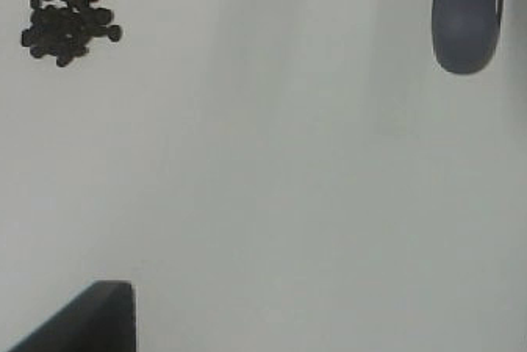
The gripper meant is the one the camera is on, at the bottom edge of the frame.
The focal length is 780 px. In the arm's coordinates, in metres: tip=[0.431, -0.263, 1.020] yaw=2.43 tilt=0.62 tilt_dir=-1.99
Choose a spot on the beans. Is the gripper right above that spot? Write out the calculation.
Beans: pixel (69, 28)
Going straight down, the gripper lands at: (430, 320)
Gap right in the image ≈ -0.220 m
Gap up in the image ≈ 0.175 m
Image right, in the arm's axes = (cos(yaw), sin(yaw)) = (cos(2.43), sin(2.43)) = (-0.757, 0.653)
Image up, in the arm's axes = (-sin(yaw), cos(yaw)) = (-0.653, -0.757)
Move = gap right × image right + gap up × image up = -0.220 × (-0.757, 0.653) + 0.175 × (-0.653, -0.757) = (0.052, -0.276) m
Goal = tip + move = (0.431, -0.263) + (0.052, -0.276) = (0.483, -0.539) m
Distance to move = √(0.052² + (-0.276)²) = 0.281 m
Lined up (within 0.02 m)? 0.281 ≥ 0.02, so no
